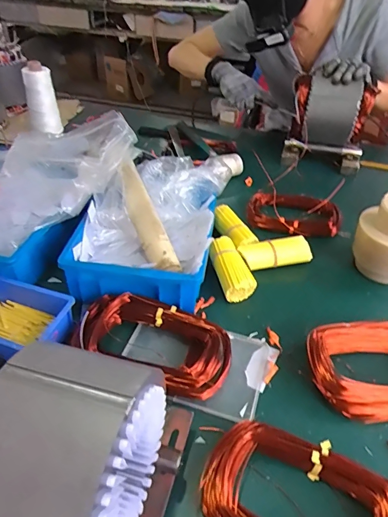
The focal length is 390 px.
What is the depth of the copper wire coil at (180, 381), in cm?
51.4
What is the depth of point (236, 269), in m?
0.605
